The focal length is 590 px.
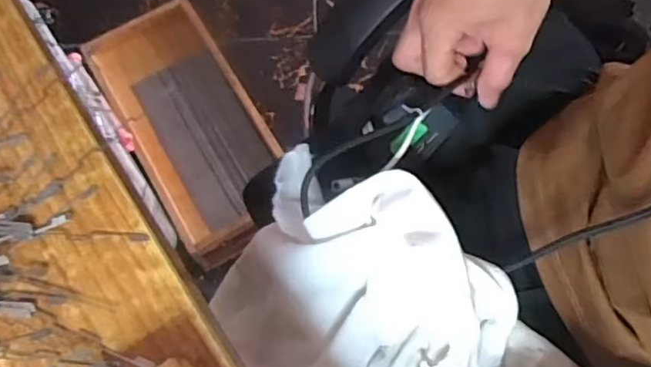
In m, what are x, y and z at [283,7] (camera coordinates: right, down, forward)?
(-0.084, -0.356, 1.191)

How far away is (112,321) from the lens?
265 mm

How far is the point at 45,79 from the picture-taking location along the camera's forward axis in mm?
307

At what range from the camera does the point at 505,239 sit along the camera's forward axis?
43.2 centimetres

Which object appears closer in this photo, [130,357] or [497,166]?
[130,357]

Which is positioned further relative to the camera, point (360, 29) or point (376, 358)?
point (360, 29)

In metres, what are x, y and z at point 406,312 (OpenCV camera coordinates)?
(0.056, 0.089, 0.400)

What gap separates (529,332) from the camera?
0.412 m

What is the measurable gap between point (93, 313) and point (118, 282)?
1.7 cm

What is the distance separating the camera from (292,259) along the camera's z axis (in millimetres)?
414

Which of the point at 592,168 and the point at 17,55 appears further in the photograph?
the point at 592,168

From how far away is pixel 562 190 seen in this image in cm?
41.2

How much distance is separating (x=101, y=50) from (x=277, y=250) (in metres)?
0.726

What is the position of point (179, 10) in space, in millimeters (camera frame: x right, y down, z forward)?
(-255, -301, 1030)

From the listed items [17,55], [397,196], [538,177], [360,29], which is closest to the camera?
[17,55]

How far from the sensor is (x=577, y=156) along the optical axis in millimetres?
419

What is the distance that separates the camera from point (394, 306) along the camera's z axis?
0.402 metres

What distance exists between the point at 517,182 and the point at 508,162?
2.5 centimetres

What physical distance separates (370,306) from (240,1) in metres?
0.937

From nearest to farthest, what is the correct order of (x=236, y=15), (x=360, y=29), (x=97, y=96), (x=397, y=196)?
(x=397, y=196) → (x=360, y=29) → (x=97, y=96) → (x=236, y=15)

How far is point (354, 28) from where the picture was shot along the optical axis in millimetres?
481

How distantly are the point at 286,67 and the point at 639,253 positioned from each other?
88.7cm

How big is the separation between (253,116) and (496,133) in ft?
1.751
